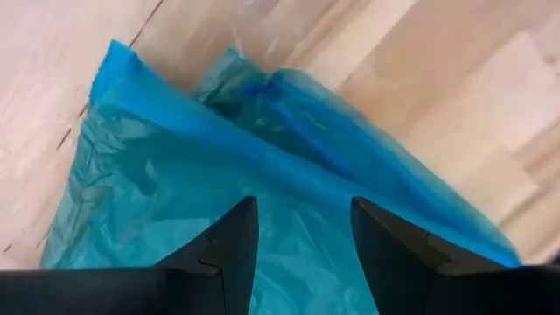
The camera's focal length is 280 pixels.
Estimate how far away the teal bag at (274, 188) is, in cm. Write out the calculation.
Actual size ≈ 24.3 cm
Endpoints: (77, 145), (509, 241)
Size in pixels = √((509 − 77)² + (241 − 145)²) = 443 px
Distance from the camera = focal length × actual size / size in pixels = 280 × 24.3 / 443 = 15.4 cm
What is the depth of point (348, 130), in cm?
13.9
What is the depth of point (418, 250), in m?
0.065
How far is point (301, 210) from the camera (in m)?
0.153
